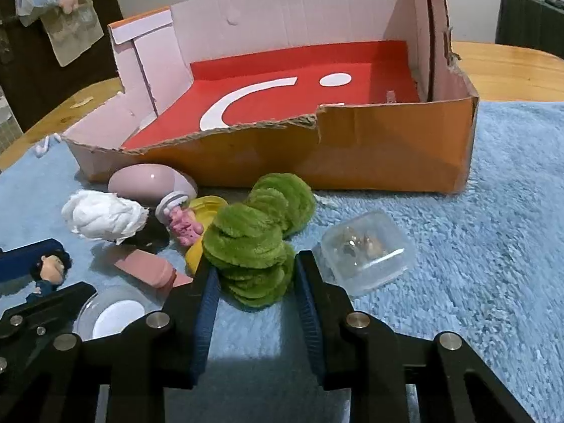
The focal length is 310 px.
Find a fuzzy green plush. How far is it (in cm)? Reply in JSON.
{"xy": [241, 242], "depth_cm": 10.7}
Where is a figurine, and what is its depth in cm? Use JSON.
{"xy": [49, 272], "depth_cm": 14.8}
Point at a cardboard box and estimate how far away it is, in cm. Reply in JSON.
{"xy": [241, 56], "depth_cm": 33.9}
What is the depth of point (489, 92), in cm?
22.9
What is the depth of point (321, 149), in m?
0.14
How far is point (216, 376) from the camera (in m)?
0.10
